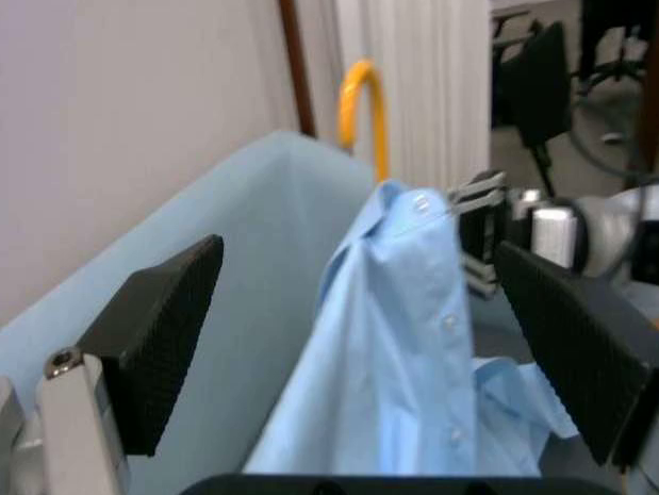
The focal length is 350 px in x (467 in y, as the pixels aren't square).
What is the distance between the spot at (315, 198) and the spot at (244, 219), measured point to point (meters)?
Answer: Just about 0.190 m.
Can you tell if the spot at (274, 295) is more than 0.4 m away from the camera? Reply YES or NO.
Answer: YES
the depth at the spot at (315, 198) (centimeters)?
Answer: Maybe 82.2 cm.
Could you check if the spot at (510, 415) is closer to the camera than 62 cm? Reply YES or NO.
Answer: YES
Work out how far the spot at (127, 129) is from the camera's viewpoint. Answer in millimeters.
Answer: About 626 mm from the camera.
